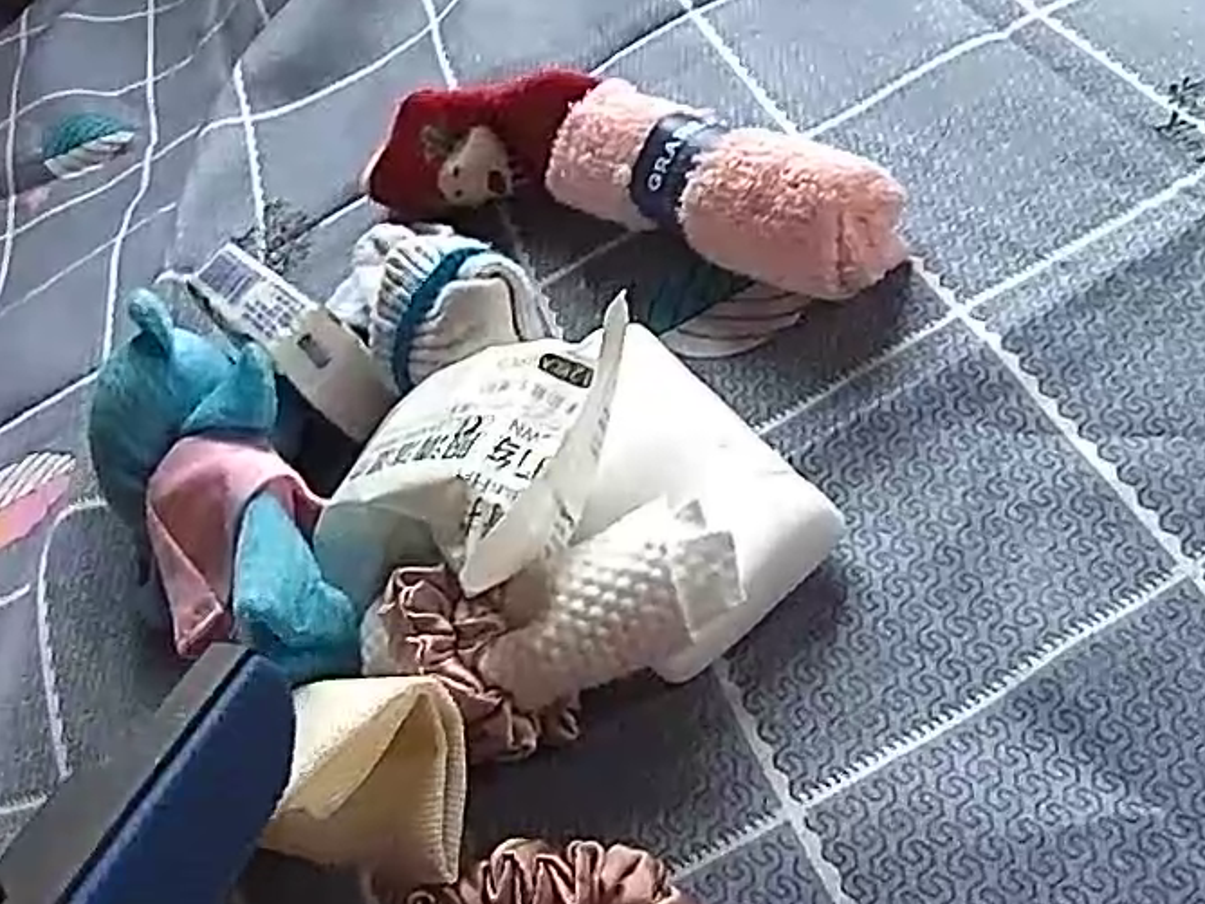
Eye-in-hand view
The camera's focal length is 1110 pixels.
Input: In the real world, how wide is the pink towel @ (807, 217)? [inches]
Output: The real-world width of the pink towel @ (807, 217) is close to 1.6in.
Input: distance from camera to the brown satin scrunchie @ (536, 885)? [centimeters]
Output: The brown satin scrunchie @ (536, 885) appears at a camera distance of 20.7cm.
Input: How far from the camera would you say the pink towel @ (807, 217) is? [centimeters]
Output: The depth of the pink towel @ (807, 217) is 30.2cm.
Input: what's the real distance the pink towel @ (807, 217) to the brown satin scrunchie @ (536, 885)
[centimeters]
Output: The real-world distance between the pink towel @ (807, 217) and the brown satin scrunchie @ (536, 885) is approximately 18.4cm.
